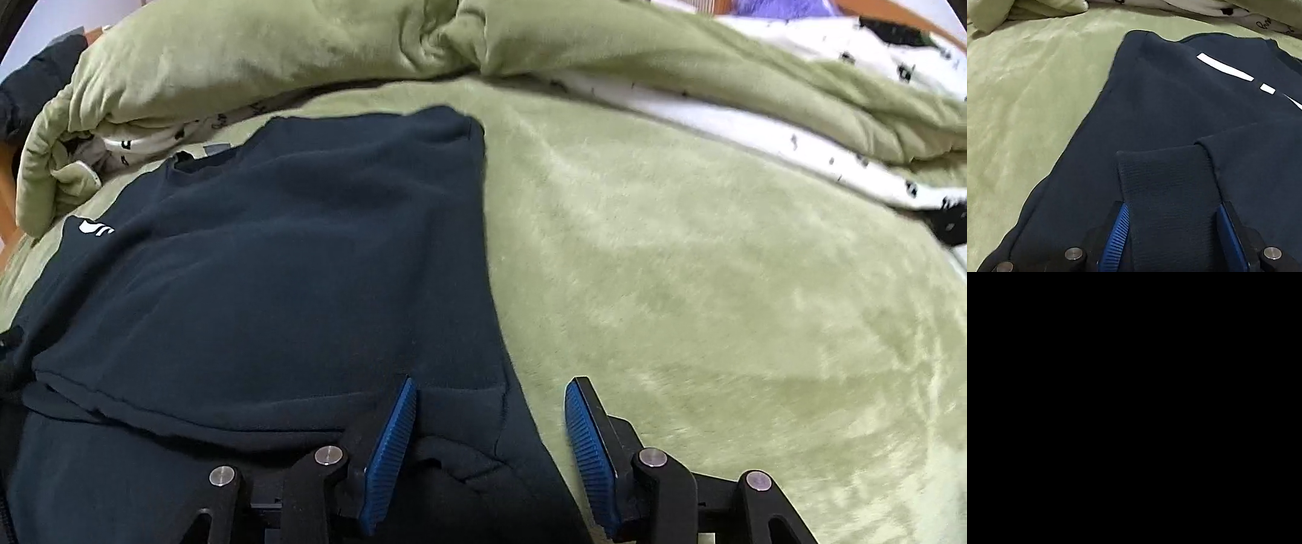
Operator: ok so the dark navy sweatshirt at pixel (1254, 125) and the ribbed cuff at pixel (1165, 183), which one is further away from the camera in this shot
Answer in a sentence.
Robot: For the dark navy sweatshirt at pixel (1254, 125) versus the ribbed cuff at pixel (1165, 183), the deeper object is the dark navy sweatshirt.
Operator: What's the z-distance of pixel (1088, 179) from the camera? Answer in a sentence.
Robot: Pixel (1088, 179) lies at roughly 13.5 centimetres from the camera.
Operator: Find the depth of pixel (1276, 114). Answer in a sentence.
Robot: From where the picture was taken, pixel (1276, 114) is about 17.0 centimetres away.
